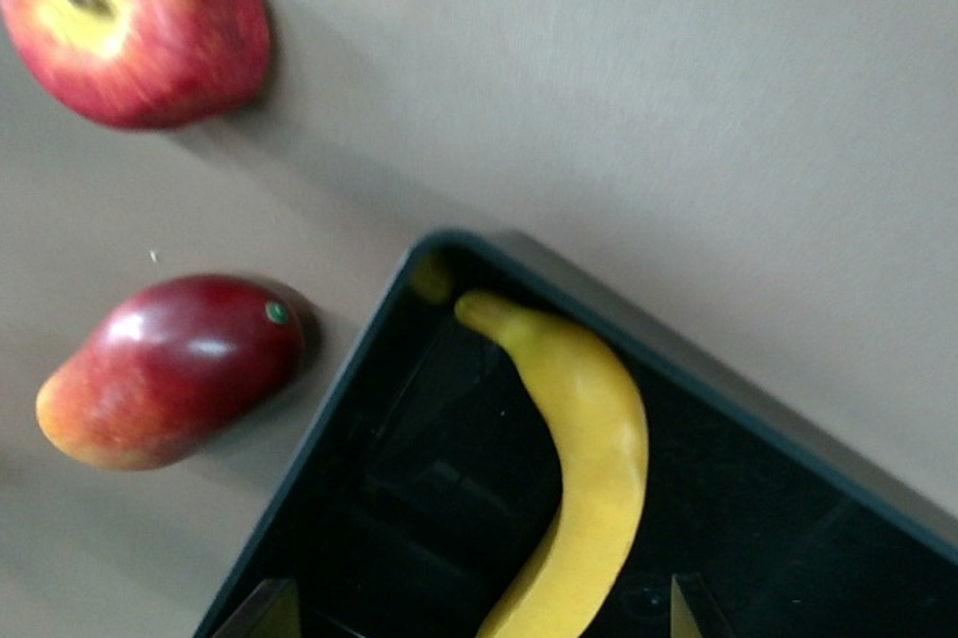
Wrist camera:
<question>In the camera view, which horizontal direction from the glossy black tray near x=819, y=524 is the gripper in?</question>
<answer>Left</answer>
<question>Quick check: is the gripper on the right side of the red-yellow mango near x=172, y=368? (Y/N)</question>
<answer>Y</answer>
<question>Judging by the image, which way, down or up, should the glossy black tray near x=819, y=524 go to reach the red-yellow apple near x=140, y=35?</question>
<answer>Up</answer>
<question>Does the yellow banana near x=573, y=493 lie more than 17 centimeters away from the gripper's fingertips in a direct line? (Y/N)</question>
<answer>N</answer>
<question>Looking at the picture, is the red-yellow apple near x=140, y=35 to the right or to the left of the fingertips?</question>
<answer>Left</answer>
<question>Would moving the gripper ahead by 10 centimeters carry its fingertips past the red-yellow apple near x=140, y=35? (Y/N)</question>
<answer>Y</answer>
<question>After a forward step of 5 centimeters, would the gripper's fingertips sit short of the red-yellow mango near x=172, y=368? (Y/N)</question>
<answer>Y</answer>
